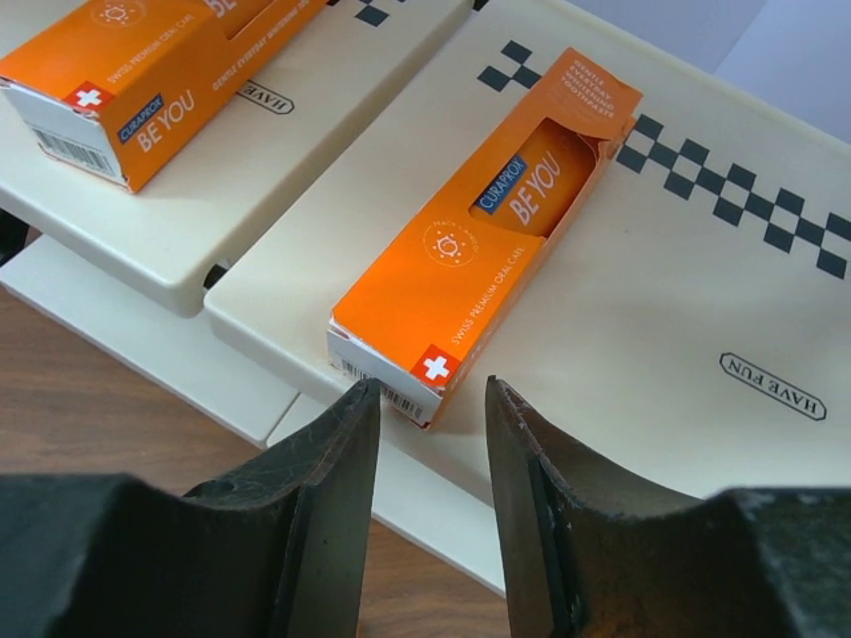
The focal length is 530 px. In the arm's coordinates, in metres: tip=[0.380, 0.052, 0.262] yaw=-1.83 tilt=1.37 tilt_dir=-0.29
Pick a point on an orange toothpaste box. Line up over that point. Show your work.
Orange toothpaste box: at (412, 324)
Where the gripper would land: (431, 390)
Error right in the picture ≈ -0.007 m
Error up in the picture ≈ 0.012 m
Picture right, in the arm's axes = (cos(yaw), sin(yaw)) = (cos(-1.83), sin(-1.83)) = (-0.256, -0.967)
Picture up, in the arm's axes = (-sin(yaw), cos(yaw)) = (0.967, -0.256)
Move = error right × picture right + error up × picture up = -0.007 × (-0.256, -0.967) + 0.012 × (0.967, -0.256) = (0.013, 0.004) m
Target = tip + move = (0.380, 0.052) + (0.013, 0.004) = (0.393, 0.056) m
Distance to move = √(0.013² + 0.004²) = 0.014 m
Already lined up (within 0.02 m)? 0.014 < 0.02, so yes
